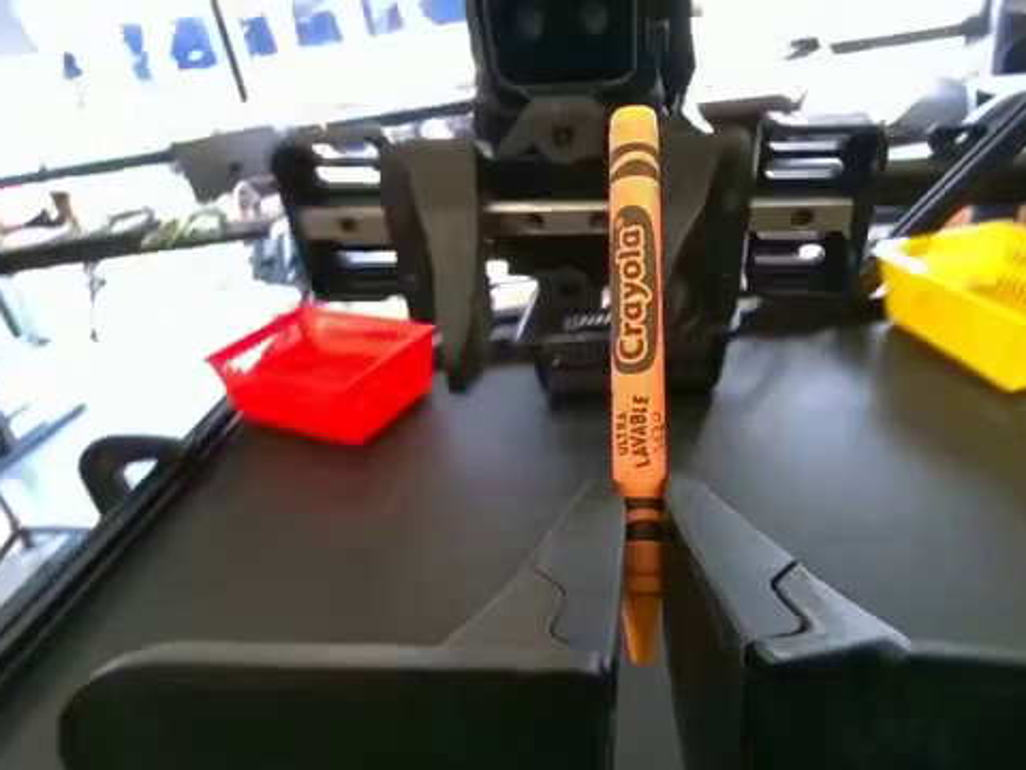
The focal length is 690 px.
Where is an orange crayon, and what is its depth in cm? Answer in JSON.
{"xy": [631, 300], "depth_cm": 10.1}
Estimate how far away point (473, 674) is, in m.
0.03
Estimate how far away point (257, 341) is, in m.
0.57
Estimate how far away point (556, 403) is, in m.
0.51
